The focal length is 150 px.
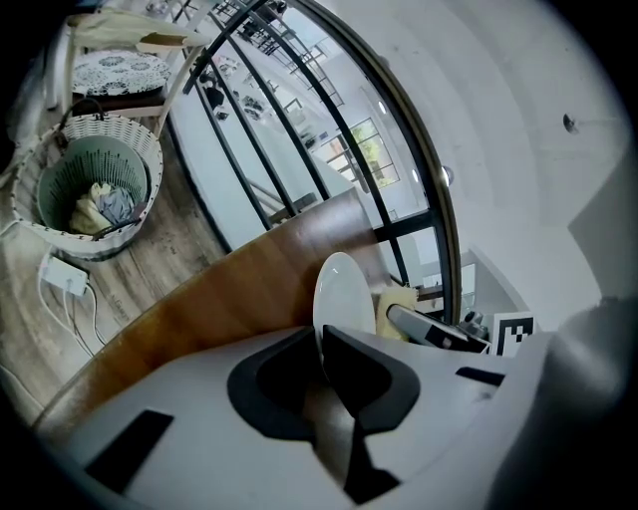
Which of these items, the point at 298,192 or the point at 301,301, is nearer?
the point at 301,301

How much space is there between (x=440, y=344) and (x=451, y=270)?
0.530 meters

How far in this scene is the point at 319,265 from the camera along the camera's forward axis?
153 mm

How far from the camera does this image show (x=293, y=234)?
0.134 meters

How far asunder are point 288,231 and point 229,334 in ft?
0.298

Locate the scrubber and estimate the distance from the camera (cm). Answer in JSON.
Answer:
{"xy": [393, 297], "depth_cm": 19.1}

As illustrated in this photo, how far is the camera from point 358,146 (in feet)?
1.438

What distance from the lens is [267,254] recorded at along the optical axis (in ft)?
0.347

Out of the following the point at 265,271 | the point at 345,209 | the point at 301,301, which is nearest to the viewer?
the point at 265,271

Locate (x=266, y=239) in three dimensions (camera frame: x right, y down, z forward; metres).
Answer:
(-0.039, -0.011, 0.108)

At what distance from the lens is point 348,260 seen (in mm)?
168

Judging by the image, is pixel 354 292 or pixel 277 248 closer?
pixel 277 248

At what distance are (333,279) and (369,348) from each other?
0.085 meters

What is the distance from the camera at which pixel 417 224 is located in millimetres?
482

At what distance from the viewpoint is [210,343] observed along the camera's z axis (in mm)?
73

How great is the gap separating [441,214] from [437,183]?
0.105 metres

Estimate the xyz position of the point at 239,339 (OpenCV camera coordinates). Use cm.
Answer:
(-5.4, 5.7, 8.7)

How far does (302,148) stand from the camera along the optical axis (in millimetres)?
508
